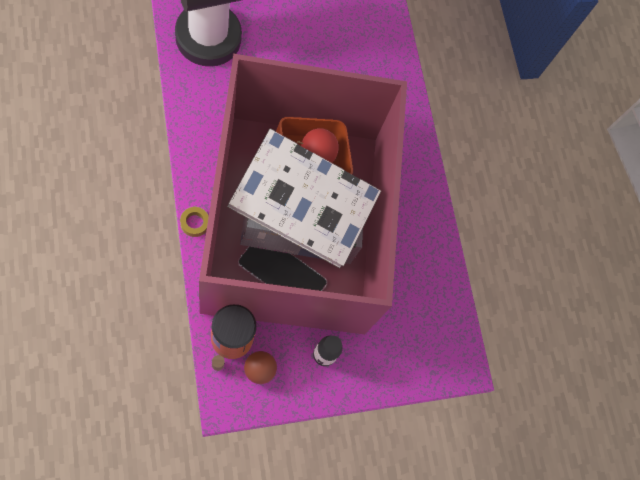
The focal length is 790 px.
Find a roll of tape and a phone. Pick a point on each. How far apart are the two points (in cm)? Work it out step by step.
Roll of tape: pixel (190, 213), depth ≈ 144.6 cm
Phone: pixel (280, 269), depth ≈ 144.1 cm
Offset across the image ≈ 19.4 cm
Depth offset = 144.6 − 144.1 = 0.5 cm
Distance = √(offset across the image² + depth offset²) = √(19.4² + 0.5²) = 19.4 cm
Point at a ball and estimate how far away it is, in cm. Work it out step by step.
Pixel: (260, 367)
Edge pixels: (244, 367), (276, 367)
Apparent size = 276 − 244 = 32 px
Real size ≈ 5.4 cm
Depth = focal length × real size / apparent size = 790 × 5.4 / 32 = 133.3 cm
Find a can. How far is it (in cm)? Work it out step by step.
Pixel: (233, 331)
Edge pixels: (211, 331), (255, 331)
Apparent size = 255 − 211 = 44 px
Real size ≈ 7.2 cm
Depth = focal length × real size / apparent size = 790 × 7.2 / 44 = 129.3 cm
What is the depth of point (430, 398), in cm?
141.6
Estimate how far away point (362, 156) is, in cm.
154.5
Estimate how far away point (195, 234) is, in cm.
143.6
